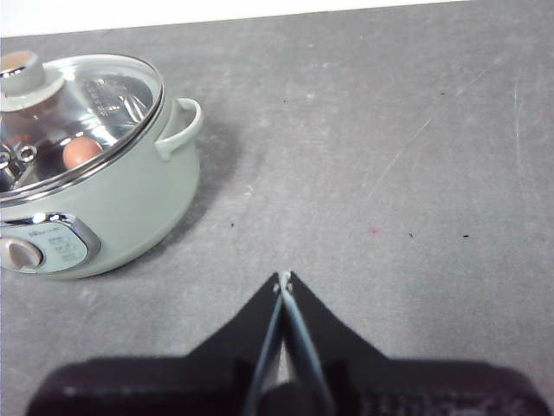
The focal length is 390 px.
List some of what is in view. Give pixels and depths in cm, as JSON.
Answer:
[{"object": "lid", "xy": [82, 113], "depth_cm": 47.6}, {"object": "reddish-brown egg", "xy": [82, 153], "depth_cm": 42.4}, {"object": "pot", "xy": [105, 204], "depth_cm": 35.0}]

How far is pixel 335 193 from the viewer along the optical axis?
17.80 inches

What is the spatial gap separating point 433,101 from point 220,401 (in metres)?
0.548

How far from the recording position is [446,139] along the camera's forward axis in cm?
48.0

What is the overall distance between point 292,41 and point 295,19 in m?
0.081

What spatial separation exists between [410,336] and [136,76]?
0.391 m

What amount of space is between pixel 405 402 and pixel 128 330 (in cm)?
37.7

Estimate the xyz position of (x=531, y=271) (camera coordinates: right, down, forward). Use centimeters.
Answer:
(22.5, 5.9, 35.6)

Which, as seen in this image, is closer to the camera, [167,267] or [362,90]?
[167,267]

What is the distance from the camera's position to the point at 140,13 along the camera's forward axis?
803 mm

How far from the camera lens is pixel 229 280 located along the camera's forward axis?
39.8cm

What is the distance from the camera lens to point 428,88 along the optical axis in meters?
0.550

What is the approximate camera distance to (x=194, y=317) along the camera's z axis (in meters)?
0.378

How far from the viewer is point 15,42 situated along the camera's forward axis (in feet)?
2.815

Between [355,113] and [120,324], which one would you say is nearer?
[120,324]

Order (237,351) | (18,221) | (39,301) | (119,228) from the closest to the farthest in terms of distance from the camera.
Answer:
(237,351) < (18,221) < (119,228) < (39,301)

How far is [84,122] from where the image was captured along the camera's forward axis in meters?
0.481

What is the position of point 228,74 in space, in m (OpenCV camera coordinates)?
(-0.093, -0.219, 0.649)
